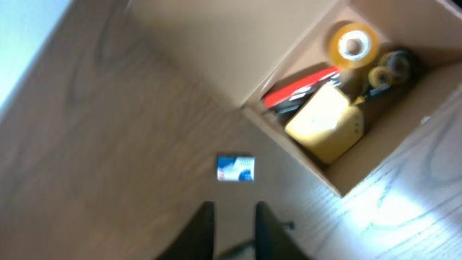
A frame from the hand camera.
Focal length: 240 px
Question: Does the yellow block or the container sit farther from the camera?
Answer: the yellow block

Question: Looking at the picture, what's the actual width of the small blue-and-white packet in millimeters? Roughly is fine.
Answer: 54 mm

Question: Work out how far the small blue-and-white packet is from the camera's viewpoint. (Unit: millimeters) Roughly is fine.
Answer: 334 mm

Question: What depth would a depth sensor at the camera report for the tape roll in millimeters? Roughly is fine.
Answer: 300 mm

